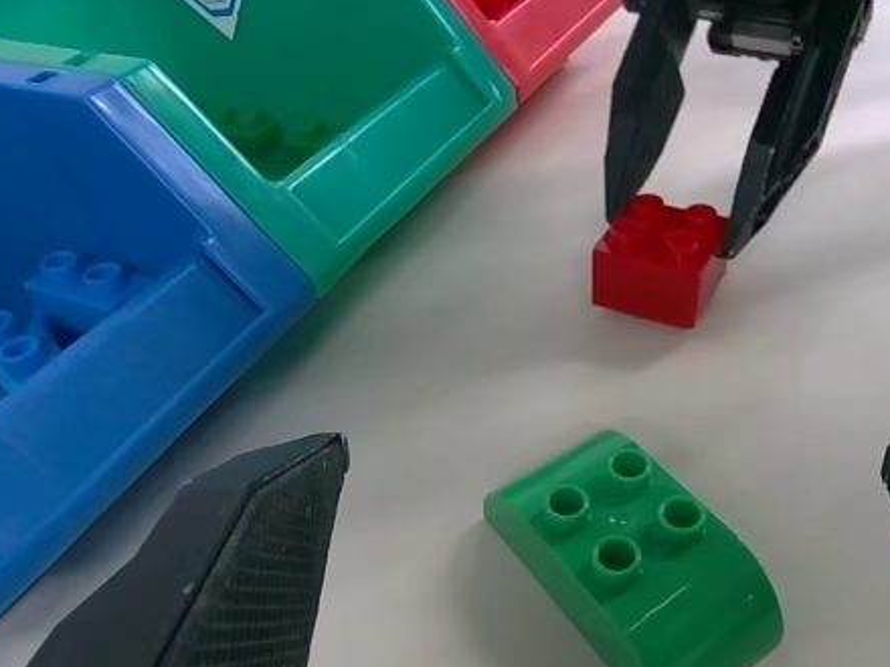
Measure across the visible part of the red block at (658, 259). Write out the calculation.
Real size ≈ 3.4 cm
Edges: (644, 318), (672, 206)
Apparent size = sqrt((672 - 644)^2 + (318 - 206)^2) = 115 px
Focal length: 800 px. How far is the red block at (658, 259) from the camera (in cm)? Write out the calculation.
Depth = focal length * real size / apparent size = 800 * 3.4 / 115 = 23.7 cm
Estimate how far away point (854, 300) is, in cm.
22.8
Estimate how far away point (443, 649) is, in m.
0.16
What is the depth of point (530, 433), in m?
0.20
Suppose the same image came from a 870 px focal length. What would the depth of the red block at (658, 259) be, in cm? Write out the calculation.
Depth = focal length * real size / apparent size = 870 * 3.4 / 115 = 25.7 cm
